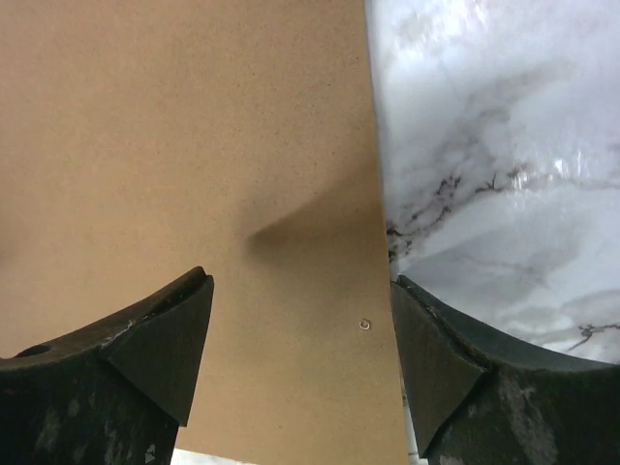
Does the extended centerline of the gripper come within 43 millimeters of the plain brown board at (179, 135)? Write 1 for yes and 0 for no.
0

How far in the gripper's pointing direction does the plain brown board lie beyond the fingertips? [mm]
55 millimeters

